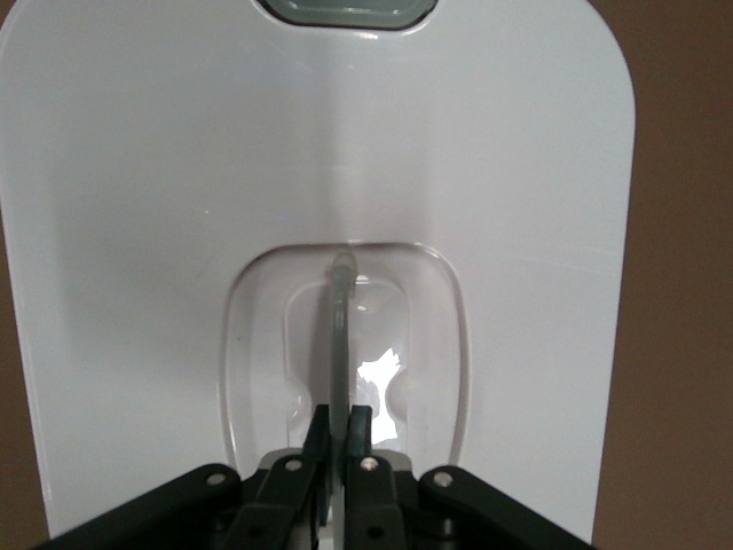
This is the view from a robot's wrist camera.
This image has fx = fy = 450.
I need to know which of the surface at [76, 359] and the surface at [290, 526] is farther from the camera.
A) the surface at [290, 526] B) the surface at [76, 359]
B
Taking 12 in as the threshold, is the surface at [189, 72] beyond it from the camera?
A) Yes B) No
B
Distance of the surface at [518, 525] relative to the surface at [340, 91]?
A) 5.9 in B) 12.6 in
A
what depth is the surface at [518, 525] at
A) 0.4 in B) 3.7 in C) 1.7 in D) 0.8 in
B
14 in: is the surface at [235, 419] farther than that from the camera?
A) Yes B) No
B
